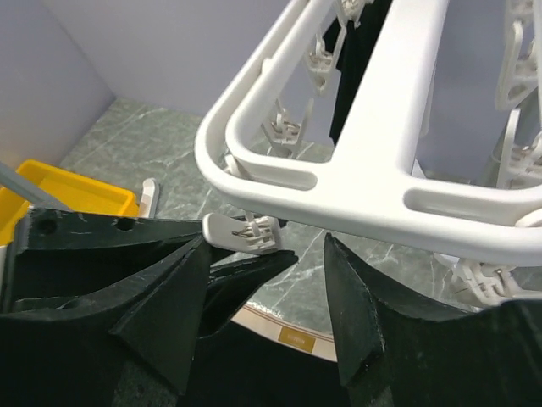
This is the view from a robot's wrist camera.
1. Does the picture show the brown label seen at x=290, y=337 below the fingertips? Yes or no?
yes
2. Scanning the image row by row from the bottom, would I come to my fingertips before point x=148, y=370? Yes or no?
no
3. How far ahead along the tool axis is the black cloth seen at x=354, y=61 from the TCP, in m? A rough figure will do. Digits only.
0.23
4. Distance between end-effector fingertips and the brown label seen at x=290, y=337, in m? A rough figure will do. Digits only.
0.43
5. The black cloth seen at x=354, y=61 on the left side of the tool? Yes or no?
no
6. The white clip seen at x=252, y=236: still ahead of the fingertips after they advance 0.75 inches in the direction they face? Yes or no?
no
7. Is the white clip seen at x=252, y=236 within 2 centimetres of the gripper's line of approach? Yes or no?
yes
